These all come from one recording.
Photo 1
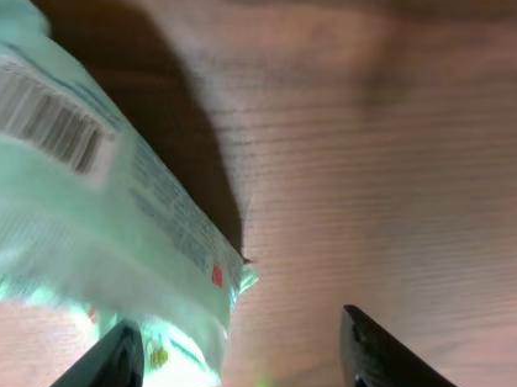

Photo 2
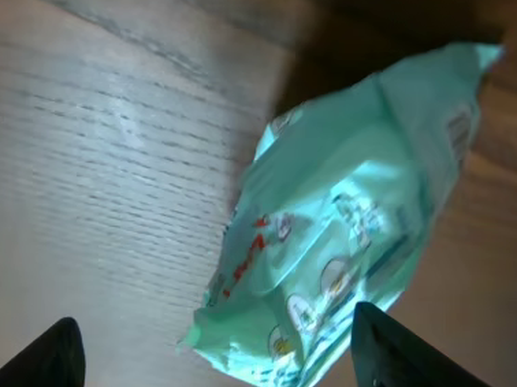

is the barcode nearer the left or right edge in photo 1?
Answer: Left
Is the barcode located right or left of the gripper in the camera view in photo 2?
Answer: Right
